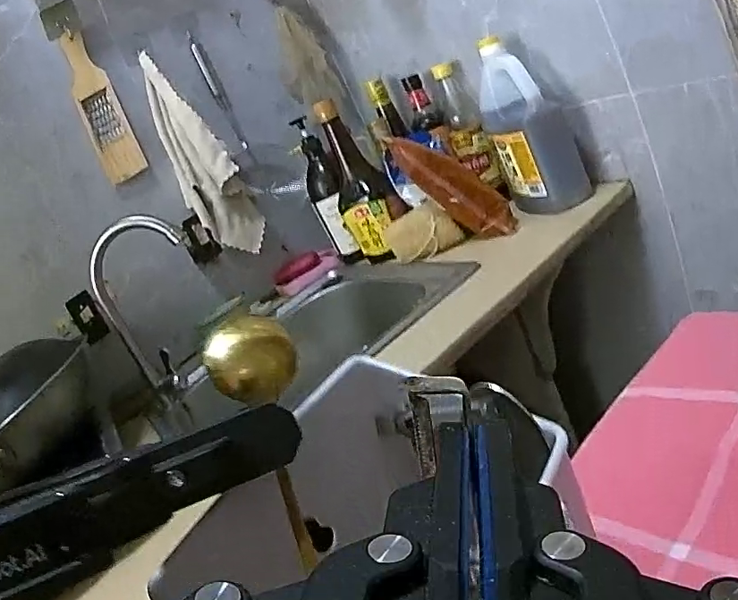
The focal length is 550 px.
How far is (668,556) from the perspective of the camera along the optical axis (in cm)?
22.5

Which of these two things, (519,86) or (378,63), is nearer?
(519,86)

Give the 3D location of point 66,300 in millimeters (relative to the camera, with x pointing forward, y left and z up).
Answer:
(798, 494, -1)

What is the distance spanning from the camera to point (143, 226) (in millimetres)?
694

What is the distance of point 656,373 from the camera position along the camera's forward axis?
1.126 ft

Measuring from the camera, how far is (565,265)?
86.6cm

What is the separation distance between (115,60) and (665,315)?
3.253ft

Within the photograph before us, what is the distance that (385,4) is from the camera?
838 mm

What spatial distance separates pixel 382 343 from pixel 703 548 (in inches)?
16.39

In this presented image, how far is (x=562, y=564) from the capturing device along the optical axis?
69 millimetres

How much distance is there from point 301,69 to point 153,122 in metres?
0.30

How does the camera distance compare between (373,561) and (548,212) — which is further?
(548,212)

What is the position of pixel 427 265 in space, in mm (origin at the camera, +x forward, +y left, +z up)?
(737, -78, 47)

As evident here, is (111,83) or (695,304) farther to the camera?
(111,83)

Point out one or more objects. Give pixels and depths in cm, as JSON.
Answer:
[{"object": "gold spoon", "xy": [249, 358], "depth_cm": 15.9}, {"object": "basket", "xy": [367, 401], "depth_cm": 19.9}]

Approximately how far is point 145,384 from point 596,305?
2.435 ft

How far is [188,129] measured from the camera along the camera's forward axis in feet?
2.68

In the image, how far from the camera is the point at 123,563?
0.44m
